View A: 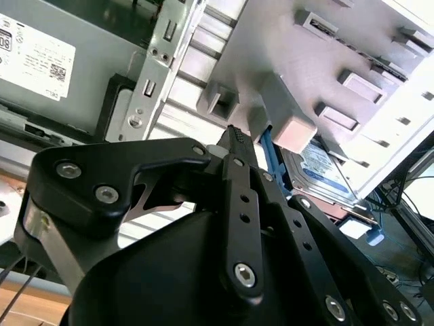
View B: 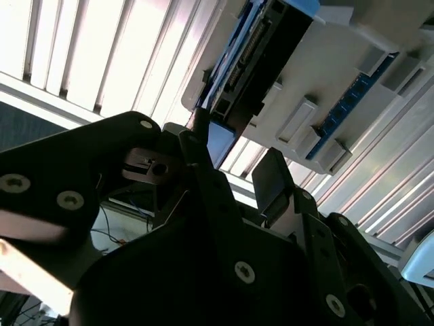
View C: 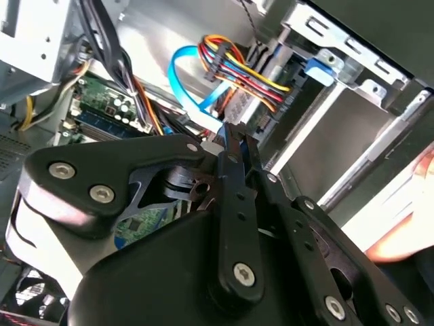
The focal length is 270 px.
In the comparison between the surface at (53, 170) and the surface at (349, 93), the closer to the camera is the surface at (53, 170).
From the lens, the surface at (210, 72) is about 0.16 m away.
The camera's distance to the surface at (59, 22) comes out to 0.14 m.
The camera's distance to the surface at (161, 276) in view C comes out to 0.06 m.
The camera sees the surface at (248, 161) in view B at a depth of 0.35 m.
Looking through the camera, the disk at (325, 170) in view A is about 0.29 m away.
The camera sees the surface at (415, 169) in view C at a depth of 0.38 m.
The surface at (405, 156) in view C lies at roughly 0.17 m from the camera.
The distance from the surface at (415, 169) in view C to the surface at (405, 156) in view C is 0.27 m.
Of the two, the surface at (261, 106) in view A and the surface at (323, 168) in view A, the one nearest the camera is the surface at (323, 168) in view A.
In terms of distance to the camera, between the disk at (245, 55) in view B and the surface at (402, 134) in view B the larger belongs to the surface at (402, 134) in view B.
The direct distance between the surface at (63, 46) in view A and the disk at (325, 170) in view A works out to 0.26 m.
